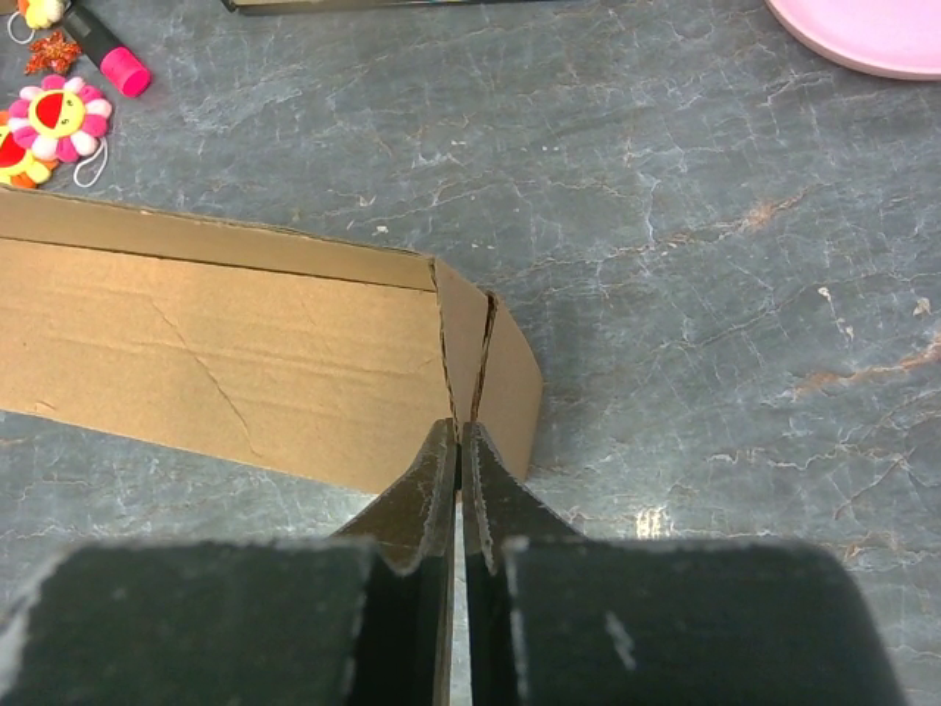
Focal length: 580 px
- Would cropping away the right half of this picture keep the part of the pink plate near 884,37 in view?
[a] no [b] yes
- [a]
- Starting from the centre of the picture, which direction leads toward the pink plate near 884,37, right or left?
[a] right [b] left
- [a]
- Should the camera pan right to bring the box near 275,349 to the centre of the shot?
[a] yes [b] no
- [b]
